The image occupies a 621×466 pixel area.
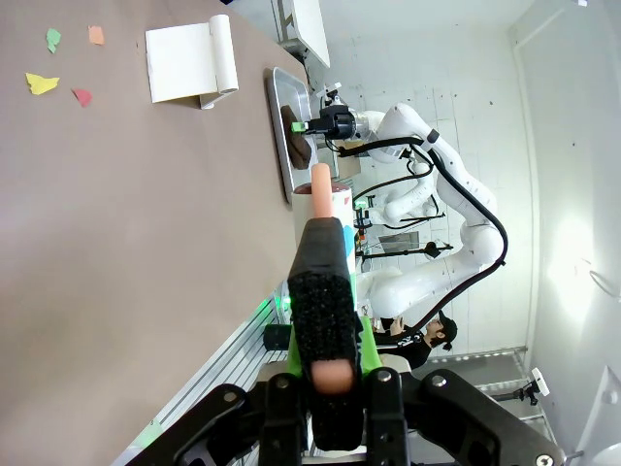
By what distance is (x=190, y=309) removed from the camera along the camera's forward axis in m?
0.437

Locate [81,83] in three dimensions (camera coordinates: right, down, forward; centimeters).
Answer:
(-23.4, -16.8, 26.5)

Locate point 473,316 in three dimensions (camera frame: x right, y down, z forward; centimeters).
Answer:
(200.5, 83.9, 415.8)

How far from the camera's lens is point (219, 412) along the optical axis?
8.9cm

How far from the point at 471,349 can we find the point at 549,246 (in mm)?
1822

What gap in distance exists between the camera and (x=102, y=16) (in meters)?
0.275

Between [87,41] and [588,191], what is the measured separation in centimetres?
313.0

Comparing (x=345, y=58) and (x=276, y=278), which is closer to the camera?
(x=276, y=278)

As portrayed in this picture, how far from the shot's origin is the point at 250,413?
9.6 cm

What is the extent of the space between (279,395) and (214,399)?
20 millimetres

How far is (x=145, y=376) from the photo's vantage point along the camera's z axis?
0.337m

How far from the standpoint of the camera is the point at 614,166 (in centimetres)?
175.9

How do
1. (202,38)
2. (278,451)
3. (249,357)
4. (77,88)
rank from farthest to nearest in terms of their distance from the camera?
(249,357) → (202,38) → (77,88) → (278,451)

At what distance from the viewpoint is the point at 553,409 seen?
2964 mm

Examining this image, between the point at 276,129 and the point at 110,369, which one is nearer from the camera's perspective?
the point at 110,369

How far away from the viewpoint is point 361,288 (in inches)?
43.10

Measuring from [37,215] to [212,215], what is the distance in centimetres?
29.5

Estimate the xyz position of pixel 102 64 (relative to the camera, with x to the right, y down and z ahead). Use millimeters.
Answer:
(-230, -200, 289)

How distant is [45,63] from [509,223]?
14.097 feet

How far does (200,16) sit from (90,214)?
0.408 metres

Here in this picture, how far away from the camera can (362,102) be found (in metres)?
3.986

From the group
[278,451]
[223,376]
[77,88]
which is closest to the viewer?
[278,451]

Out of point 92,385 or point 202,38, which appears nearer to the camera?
point 92,385
